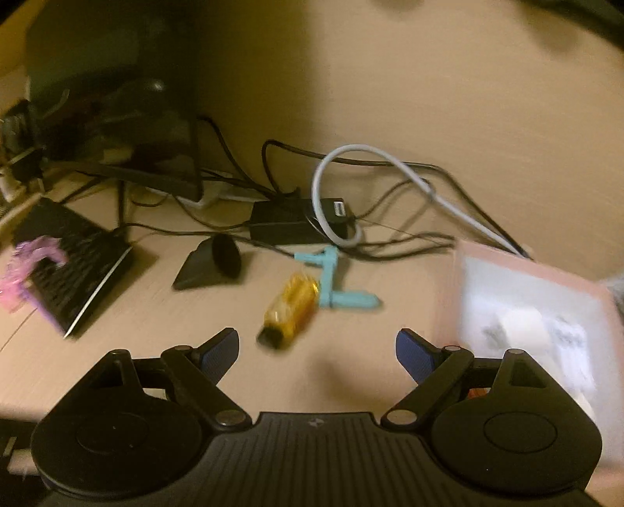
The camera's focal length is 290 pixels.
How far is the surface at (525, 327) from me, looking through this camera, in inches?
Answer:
Approximately 8.5 inches.
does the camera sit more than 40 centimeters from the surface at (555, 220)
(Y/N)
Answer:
N
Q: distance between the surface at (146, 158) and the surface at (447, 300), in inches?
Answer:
Just about 12.7 inches.
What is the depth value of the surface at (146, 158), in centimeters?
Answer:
The surface at (146, 158) sits about 25.9 centimeters away.
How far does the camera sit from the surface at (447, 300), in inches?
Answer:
8.1 inches, roughly.
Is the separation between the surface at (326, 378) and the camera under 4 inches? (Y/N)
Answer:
N
